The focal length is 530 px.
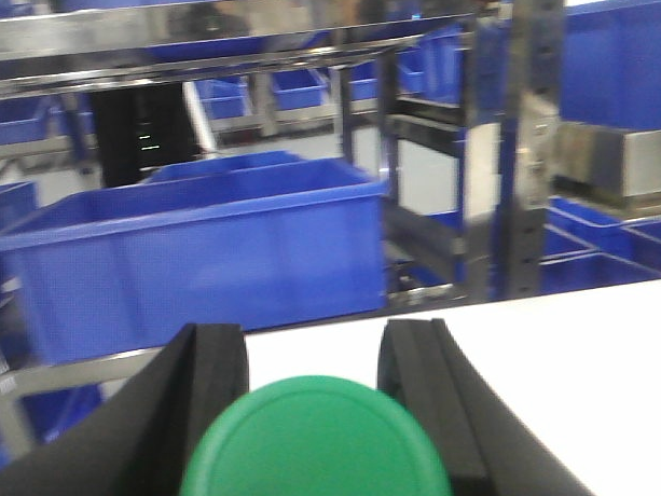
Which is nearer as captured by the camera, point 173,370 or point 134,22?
point 173,370

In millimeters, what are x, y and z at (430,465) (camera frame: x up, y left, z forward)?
(-29, -13, 73)

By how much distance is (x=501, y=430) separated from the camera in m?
0.08

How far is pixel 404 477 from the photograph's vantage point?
0.07m

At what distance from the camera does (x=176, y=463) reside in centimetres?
9.3

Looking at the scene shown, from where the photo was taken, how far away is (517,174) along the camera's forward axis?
70.7 centimetres

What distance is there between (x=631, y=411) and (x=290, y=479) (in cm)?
48.7

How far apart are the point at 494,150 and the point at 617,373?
287mm

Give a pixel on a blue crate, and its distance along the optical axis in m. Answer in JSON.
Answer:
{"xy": [206, 257], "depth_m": 0.631}

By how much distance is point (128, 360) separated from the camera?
0.66m

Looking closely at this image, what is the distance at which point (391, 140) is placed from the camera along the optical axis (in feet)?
4.20

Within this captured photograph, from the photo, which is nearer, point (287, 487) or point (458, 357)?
point (287, 487)

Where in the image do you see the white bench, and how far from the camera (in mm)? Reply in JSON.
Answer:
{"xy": [586, 354], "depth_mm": 539}

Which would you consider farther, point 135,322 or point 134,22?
point 135,322

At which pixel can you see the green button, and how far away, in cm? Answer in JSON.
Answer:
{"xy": [316, 445], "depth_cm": 7.6}

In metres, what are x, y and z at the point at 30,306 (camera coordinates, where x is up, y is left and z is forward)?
(-0.068, 0.348, 0.616)

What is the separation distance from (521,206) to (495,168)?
8.9 centimetres

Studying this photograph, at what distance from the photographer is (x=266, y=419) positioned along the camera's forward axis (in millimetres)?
78

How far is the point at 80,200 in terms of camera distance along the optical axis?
85.2 centimetres

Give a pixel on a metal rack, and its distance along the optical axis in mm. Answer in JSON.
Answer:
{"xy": [533, 149], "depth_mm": 700}

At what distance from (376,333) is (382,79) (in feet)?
2.54
